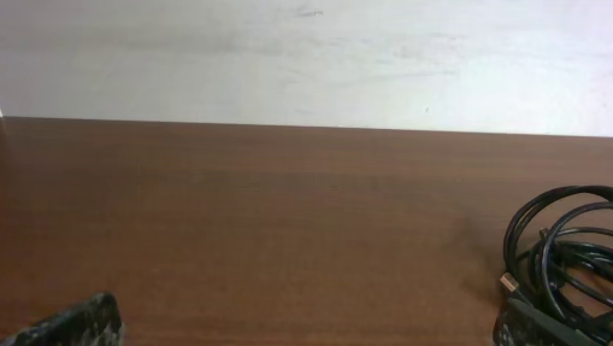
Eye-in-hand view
Q1. Estimate the camera's range to the point at column 242, row 101.
A1. 24.3 inches

Q2. How far is the point at column 195, row 316 from where the picture was taken?
A2. 11.9 inches

Q3. How far into the scene is the point at column 148, row 105, counting from the camera?
A3. 24.9 inches

